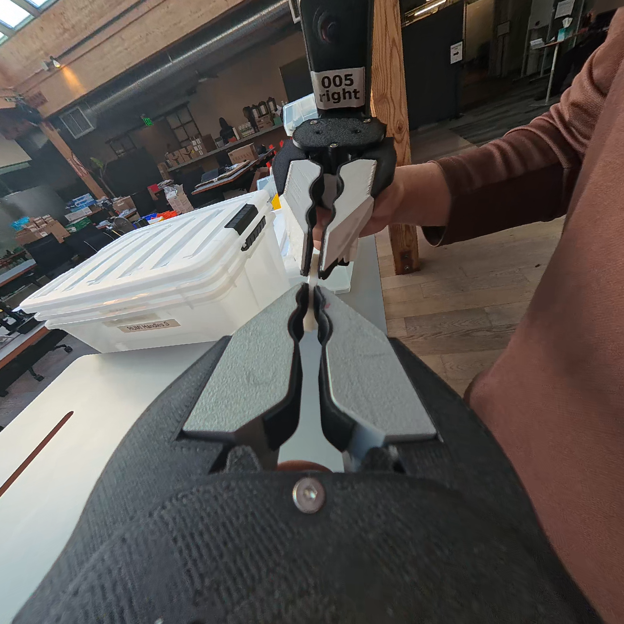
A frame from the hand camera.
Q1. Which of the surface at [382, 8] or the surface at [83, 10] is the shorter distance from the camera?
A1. Should be the surface at [382, 8].

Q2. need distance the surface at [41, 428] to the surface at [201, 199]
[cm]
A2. It's about 407.3 centimeters.

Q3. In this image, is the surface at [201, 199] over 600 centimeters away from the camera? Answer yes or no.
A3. No

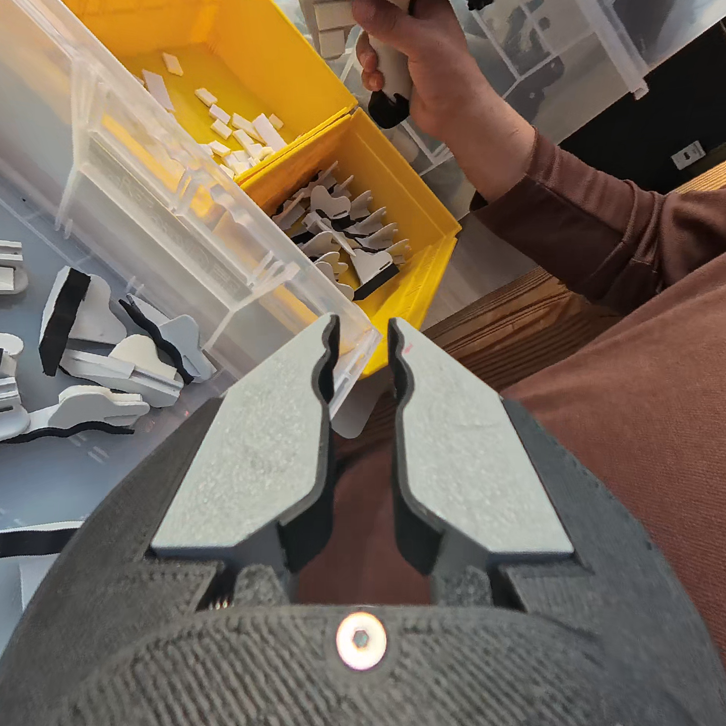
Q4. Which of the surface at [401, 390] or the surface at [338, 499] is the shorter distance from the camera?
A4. Should be the surface at [401, 390].

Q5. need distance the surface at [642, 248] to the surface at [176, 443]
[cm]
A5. It's about 42.8 centimeters.

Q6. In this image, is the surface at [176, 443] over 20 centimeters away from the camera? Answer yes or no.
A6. No

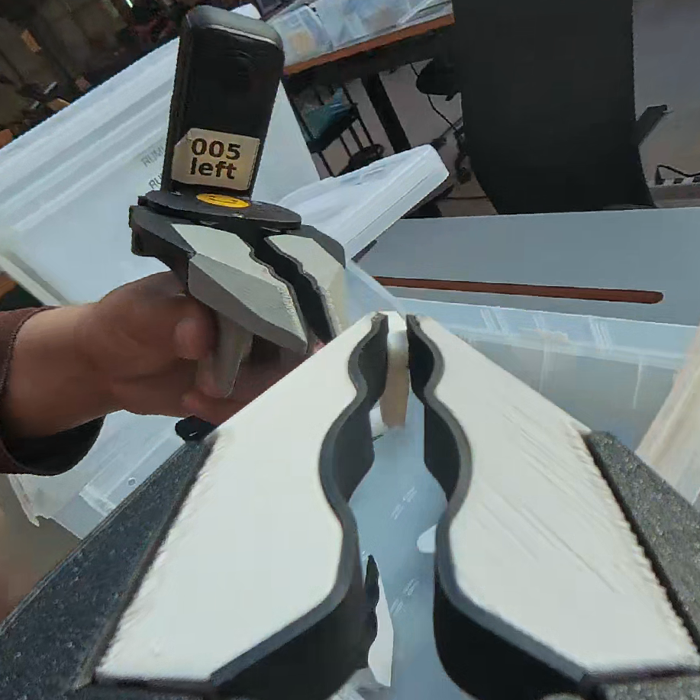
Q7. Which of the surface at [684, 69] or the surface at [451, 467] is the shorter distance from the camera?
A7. Should be the surface at [451, 467].

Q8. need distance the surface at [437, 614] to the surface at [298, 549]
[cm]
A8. It's about 2.0 centimeters.

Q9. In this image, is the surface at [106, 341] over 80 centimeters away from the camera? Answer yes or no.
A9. No

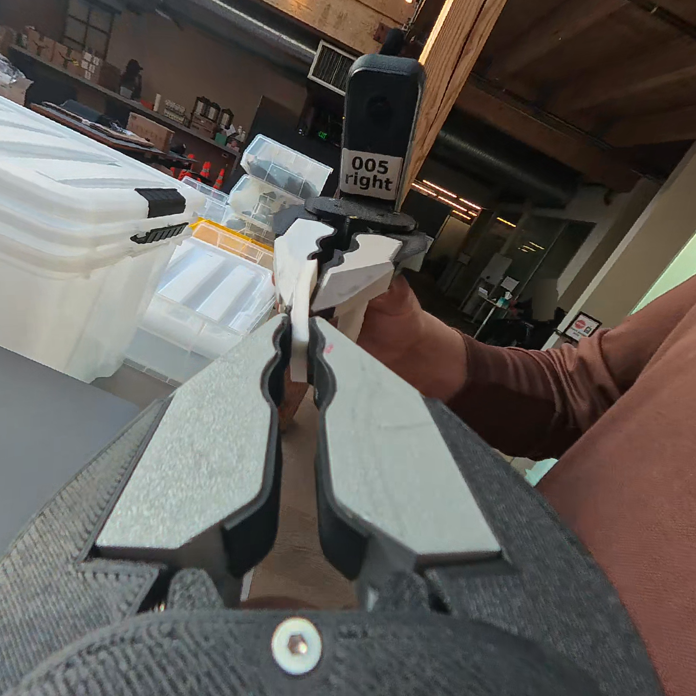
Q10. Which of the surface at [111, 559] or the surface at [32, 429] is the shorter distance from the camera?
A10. Should be the surface at [111, 559].

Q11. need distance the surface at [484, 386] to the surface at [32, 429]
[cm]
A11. It's about 38.0 centimeters.

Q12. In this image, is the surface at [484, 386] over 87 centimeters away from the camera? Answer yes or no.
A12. No

